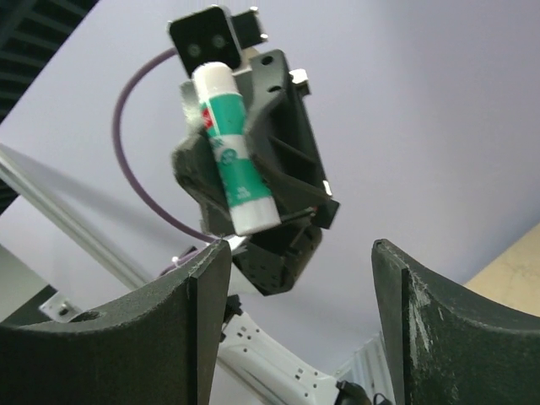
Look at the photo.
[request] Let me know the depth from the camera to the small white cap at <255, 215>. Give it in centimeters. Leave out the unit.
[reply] 15.2
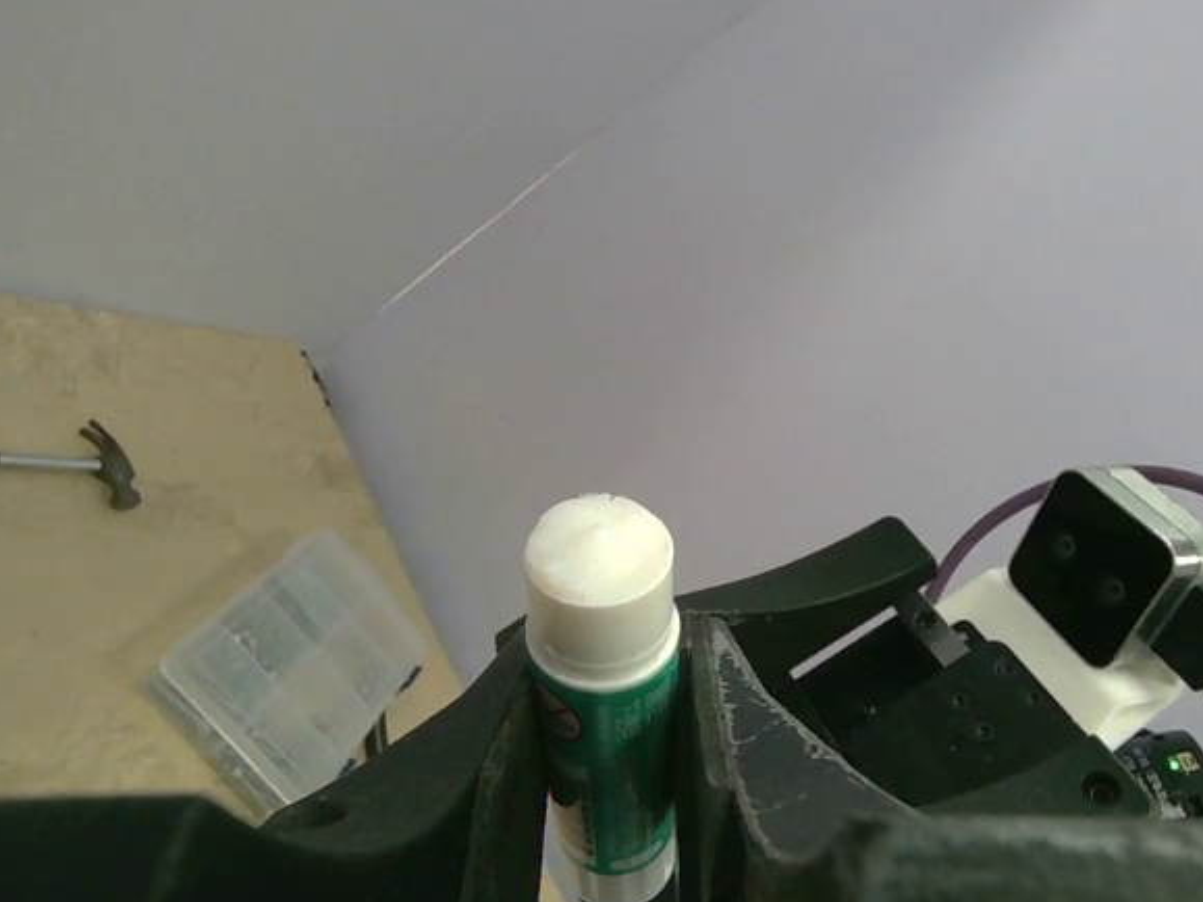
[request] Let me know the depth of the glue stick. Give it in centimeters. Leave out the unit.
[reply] 10.3
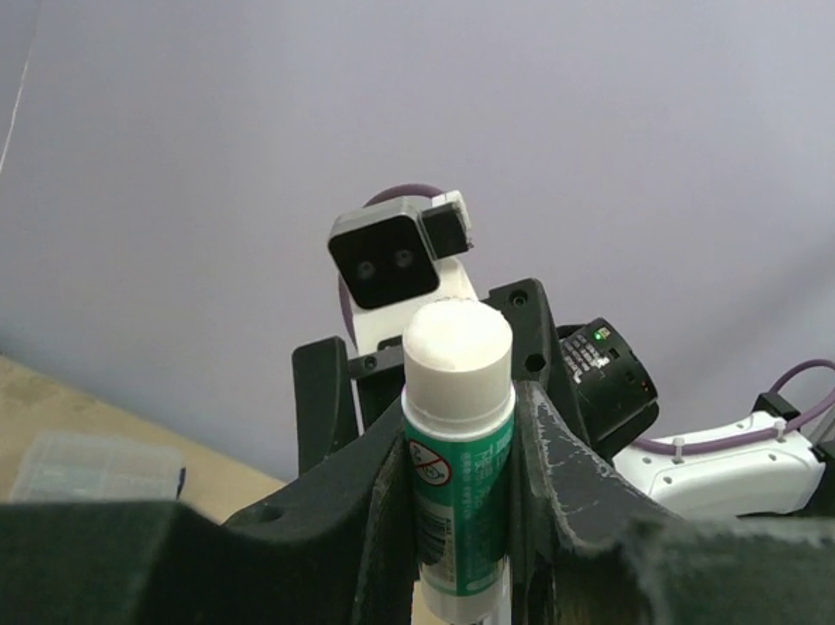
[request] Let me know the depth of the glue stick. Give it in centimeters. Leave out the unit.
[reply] 9.4
